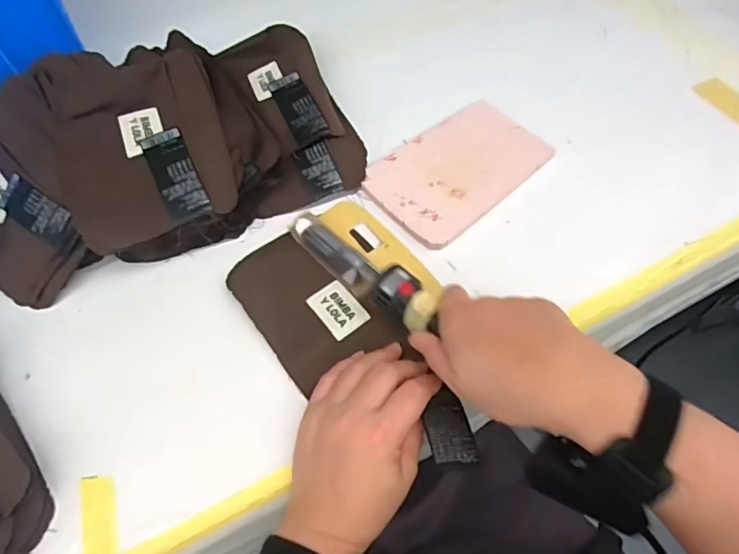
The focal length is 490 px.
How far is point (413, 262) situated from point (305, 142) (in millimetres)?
163

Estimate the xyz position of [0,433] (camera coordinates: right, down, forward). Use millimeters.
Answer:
(-272, 115, 364)

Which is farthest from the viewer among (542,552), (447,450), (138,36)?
(138,36)

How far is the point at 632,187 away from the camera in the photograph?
0.490m

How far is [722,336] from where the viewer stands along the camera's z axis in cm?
126.8

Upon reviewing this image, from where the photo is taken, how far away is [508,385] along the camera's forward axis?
29.1 cm

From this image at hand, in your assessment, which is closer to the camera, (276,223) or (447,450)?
(447,450)

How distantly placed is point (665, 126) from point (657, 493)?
42.5 centimetres

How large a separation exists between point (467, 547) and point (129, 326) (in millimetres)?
368

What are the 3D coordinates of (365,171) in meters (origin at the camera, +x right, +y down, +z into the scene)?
(-0.005, -0.107, 0.501)

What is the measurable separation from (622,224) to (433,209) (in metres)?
0.177

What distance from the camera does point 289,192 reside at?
0.488 metres

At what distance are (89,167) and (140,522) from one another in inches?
11.67

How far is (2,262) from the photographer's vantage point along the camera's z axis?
45.3 centimetres

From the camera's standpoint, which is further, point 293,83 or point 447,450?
point 293,83

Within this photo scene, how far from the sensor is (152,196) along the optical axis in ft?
1.370

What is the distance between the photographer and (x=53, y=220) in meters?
0.436

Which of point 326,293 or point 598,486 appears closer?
point 598,486

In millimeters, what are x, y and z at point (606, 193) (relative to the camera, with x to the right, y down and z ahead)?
(235, -83, 490)

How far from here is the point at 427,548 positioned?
1.587 feet

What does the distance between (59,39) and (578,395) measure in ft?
2.071

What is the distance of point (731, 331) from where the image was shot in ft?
4.074

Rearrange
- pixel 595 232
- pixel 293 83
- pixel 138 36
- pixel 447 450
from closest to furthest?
pixel 447 450
pixel 595 232
pixel 293 83
pixel 138 36
